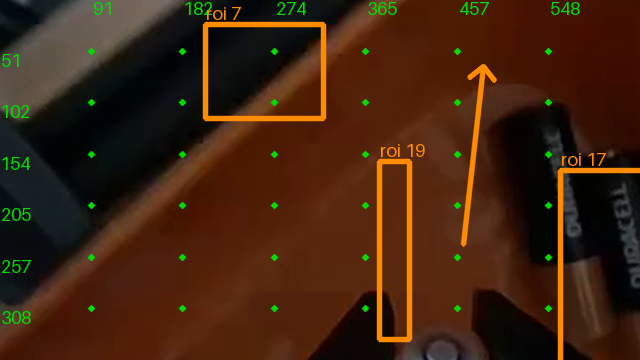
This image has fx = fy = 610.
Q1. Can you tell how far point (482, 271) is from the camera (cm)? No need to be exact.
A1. 13cm

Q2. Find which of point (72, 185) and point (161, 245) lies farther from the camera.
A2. Point (72, 185)

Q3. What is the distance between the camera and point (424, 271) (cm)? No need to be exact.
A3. 13cm

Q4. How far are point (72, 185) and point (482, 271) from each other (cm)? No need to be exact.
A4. 9cm

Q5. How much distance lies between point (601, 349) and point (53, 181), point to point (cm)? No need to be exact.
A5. 12cm

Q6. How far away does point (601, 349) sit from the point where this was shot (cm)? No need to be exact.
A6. 13cm

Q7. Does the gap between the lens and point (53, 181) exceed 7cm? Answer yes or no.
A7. Yes

